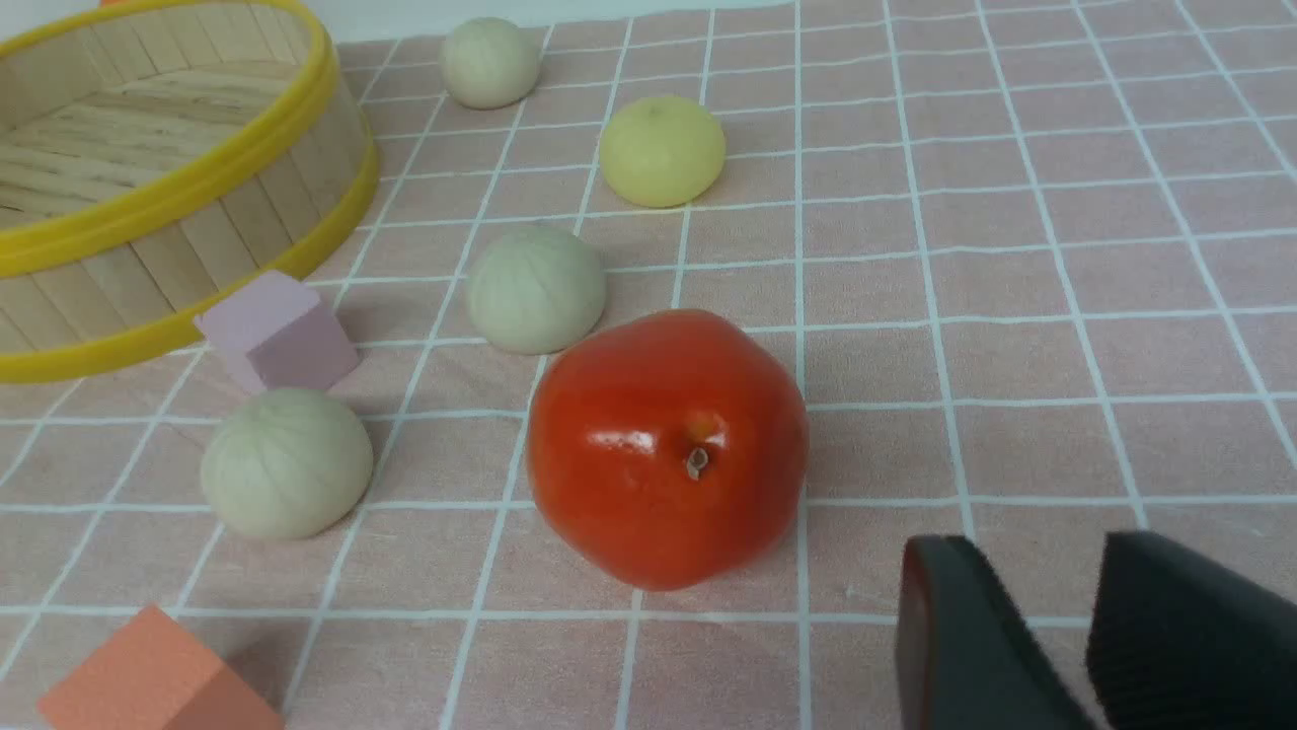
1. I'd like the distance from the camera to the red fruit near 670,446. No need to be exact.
22 cm
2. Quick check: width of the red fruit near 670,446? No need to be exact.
8 cm
